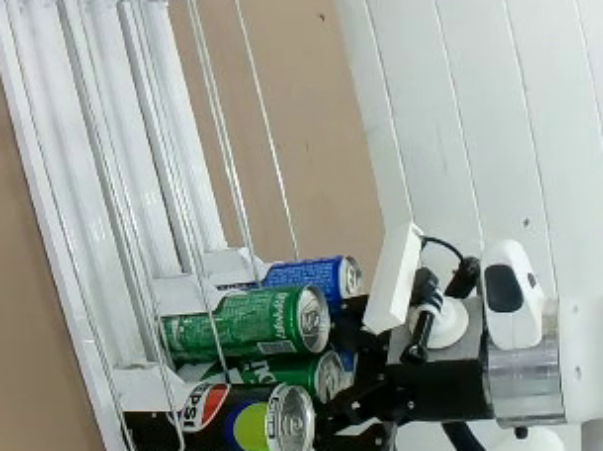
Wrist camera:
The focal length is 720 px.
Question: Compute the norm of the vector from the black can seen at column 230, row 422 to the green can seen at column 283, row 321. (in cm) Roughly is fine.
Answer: That's roughly 8 cm.

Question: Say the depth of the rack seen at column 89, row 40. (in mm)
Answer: 524 mm, roughly.

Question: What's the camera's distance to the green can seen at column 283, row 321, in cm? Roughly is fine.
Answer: Looks like 51 cm.

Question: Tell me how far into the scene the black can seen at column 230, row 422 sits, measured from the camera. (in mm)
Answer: Estimated at 472 mm.

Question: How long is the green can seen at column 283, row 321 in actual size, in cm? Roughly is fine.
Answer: It measures roughly 13 cm.

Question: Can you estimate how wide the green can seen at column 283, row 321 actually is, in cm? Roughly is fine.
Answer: Somewhere near 5 cm.

